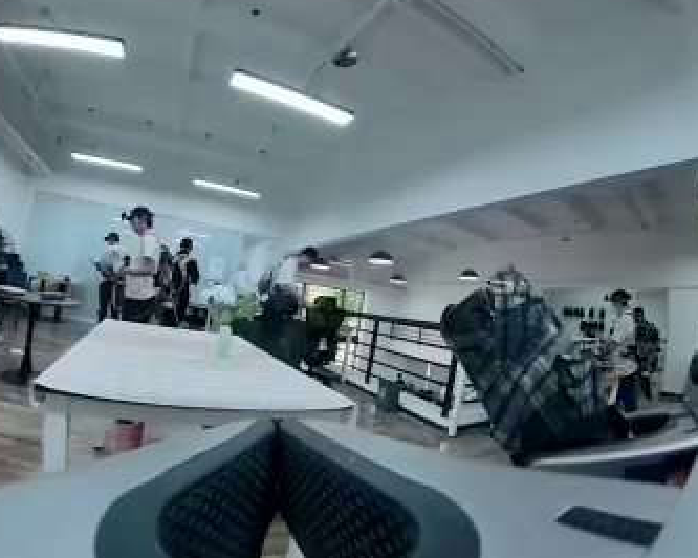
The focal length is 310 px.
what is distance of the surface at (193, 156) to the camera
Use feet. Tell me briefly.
The surface at (193, 156) is at a depth of 19.5 ft.
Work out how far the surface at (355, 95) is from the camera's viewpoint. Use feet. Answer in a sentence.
The distance from the camera to the surface at (355, 95) is 13.5 ft.
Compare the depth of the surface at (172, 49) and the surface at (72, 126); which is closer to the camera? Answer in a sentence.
Comparing the surface at (172, 49) with the surface at (72, 126), the nearer to the camera is the surface at (172, 49).
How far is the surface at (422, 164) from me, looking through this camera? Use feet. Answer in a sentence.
The z-distance from the camera to the surface at (422, 164) is 14.6 ft.
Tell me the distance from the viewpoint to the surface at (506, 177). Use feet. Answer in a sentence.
The distance from the camera to the surface at (506, 177) is 11.1 ft.
